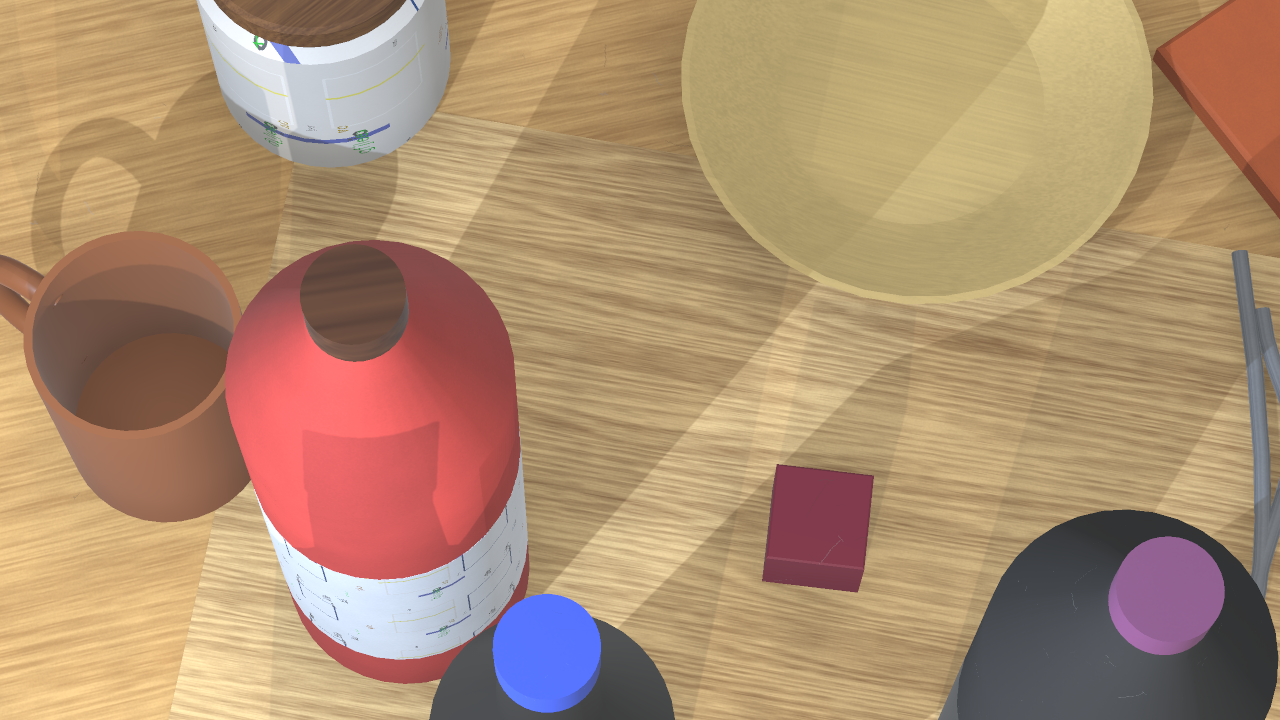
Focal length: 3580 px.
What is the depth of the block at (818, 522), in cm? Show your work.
Physical size ≈ 4.4 cm
Edges: (811, 586), (825, 470)
Apparent size = √((825 - 811)² + (586 - 470)²) = 117 px
Depth = focal length × physical size / apparent size = 3580 × 4.4 / 117 = 134.6 cm
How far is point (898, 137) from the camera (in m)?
1.356
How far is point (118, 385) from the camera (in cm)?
132.3
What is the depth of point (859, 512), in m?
1.279
